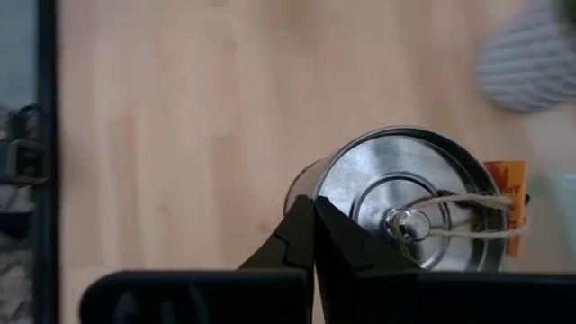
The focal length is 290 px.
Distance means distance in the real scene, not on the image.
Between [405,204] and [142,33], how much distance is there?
420mm

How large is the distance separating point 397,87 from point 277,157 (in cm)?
18.9

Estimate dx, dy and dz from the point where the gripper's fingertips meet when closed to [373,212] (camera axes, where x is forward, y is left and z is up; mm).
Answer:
(15, -27, -4)

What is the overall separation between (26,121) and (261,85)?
0.285 meters

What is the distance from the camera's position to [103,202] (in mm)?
357

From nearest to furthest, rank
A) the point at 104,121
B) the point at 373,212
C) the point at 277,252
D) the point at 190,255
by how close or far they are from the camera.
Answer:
the point at 277,252 < the point at 373,212 < the point at 190,255 < the point at 104,121

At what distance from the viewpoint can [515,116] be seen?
39.5 cm

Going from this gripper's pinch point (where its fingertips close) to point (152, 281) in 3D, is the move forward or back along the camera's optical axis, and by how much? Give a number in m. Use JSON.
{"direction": "back", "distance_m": 0.075}

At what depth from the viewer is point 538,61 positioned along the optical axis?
0.316 meters

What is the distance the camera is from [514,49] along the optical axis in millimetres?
338

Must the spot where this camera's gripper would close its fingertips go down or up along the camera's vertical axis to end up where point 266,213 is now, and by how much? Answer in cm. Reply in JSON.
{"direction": "down", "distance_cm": 4.8}

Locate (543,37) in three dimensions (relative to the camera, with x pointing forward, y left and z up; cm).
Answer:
(30.3, -26.8, 12.8)

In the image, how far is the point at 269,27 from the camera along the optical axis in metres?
0.408

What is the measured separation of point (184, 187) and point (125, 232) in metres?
0.088

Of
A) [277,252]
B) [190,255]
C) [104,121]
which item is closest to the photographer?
[277,252]

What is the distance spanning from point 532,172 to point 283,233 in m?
0.446

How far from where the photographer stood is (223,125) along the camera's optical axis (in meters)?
0.380

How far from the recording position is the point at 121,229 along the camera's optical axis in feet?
1.155

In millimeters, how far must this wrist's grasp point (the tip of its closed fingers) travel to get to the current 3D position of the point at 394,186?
42

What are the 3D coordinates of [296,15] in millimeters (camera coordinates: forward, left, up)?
(413, -14, 205)

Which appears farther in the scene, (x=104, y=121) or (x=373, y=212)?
(x=104, y=121)

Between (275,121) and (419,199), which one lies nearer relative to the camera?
(419,199)

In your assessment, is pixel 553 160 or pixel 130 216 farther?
pixel 553 160

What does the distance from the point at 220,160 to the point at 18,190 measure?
0.241m

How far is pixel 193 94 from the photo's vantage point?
38.6cm

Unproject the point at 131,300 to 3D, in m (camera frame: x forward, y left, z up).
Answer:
(0.034, 0.018, -0.017)

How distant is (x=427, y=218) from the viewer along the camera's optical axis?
12.1cm
